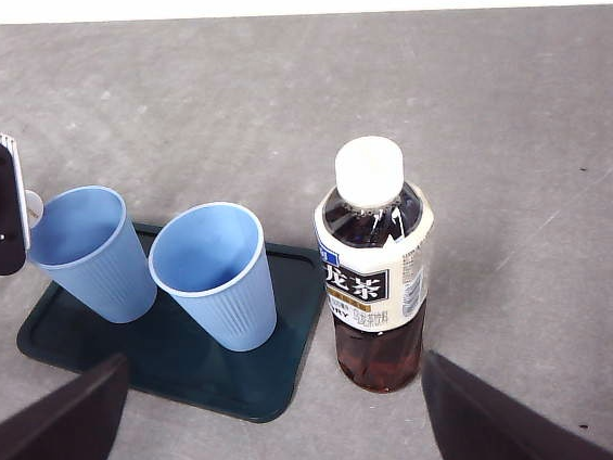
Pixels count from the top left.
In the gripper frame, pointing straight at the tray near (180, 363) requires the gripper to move down.
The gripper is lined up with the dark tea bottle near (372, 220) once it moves 46mm right and 2mm up.
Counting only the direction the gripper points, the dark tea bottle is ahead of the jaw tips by 118mm.
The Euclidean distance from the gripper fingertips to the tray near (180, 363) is 303mm.
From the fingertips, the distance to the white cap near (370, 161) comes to 130mm.
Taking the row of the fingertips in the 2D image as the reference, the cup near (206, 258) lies above it.
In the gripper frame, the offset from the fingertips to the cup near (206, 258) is 55mm left, 77mm down and 262mm forward.
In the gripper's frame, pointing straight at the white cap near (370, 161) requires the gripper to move up.
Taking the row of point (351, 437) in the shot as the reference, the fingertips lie above it.
